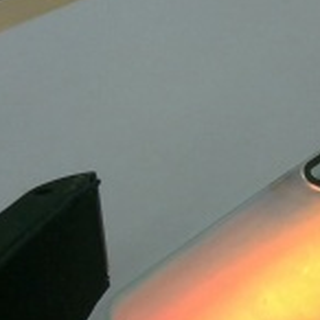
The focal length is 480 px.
From the viewpoint of this photo, the phone case at [283, 283] is 19.7 cm away.
The camera is separated from the spot at [297, 24] by 34.6 cm.
The camera sees the spot at [110, 73] at a depth of 33.3 cm.
